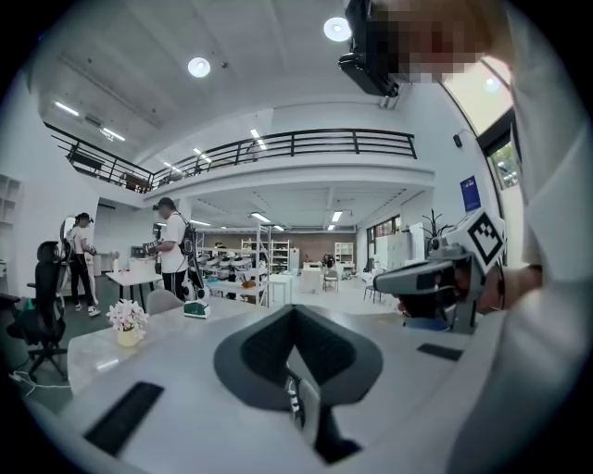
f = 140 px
far object pixel x=199, y=128 vs pixel x=361, y=143: pixel x=199, y=128
Euclidean pixel x=361, y=143–pixel x=281, y=118: 2.1 metres
real distance pixel x=224, y=307 to pixel x=413, y=241: 3.2 metres
